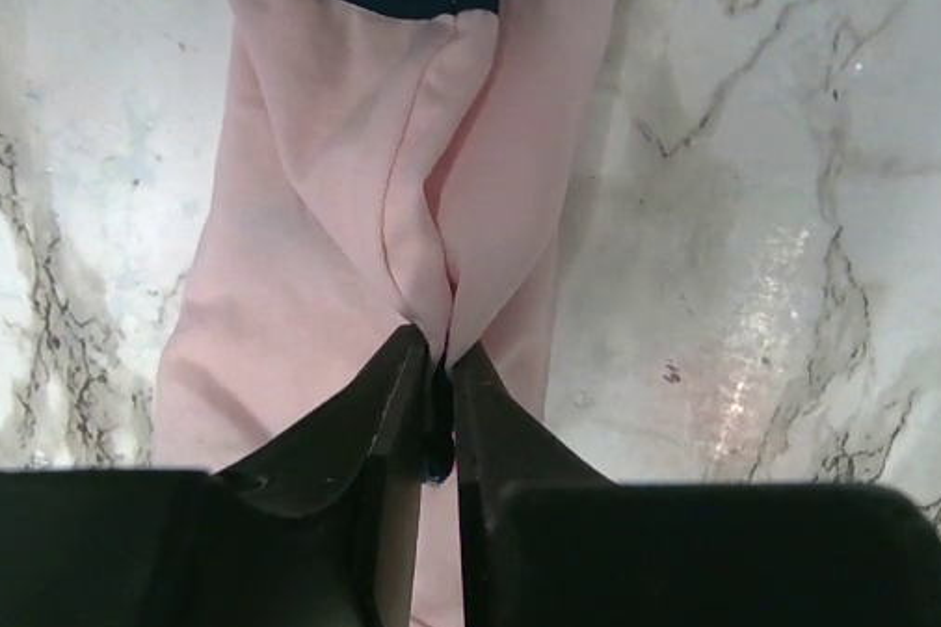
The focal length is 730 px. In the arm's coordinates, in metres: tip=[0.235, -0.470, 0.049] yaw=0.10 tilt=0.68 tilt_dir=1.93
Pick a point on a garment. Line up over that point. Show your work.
Garment: at (413, 71)
Spot straight below the gripper: (464, 313)
Error right in the picture ≈ -0.004 m
Error up in the picture ≈ 0.056 m
Picture right, in the arm's axes = (cos(yaw), sin(yaw)) = (cos(0.10), sin(0.10)) = (0.995, 0.100)
Picture up, in the arm's axes = (-sin(yaw), cos(yaw)) = (-0.100, 0.995)
Move = error right · picture right + error up · picture up = -0.004 · (0.995, 0.100) + 0.056 · (-0.100, 0.995) = (-0.010, 0.055) m
Target = tip + move = (0.235, -0.470) + (-0.010, 0.055) = (0.225, -0.415) m
Distance to move = √((-0.010)² + 0.055²) = 0.056 m
Lined up before the move (within 0.02 m)? 0.056 ≥ 0.02, so no
